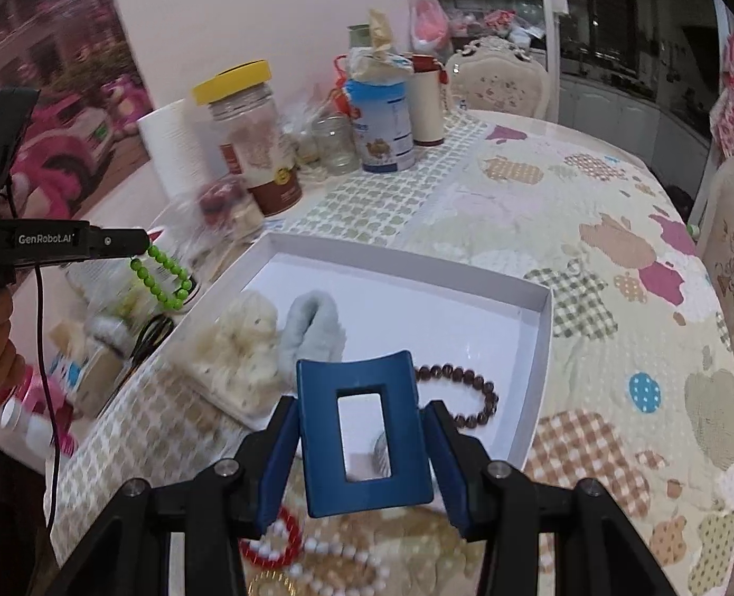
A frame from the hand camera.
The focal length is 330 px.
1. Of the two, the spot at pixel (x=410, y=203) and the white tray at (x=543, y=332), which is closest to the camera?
the white tray at (x=543, y=332)
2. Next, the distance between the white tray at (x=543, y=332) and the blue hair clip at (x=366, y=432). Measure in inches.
6.8 inches
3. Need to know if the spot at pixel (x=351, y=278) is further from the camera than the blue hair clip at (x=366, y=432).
yes
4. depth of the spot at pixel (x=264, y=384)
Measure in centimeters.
24.3 centimeters
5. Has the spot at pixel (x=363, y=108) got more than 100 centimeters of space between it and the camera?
no
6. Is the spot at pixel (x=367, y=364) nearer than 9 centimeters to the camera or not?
no
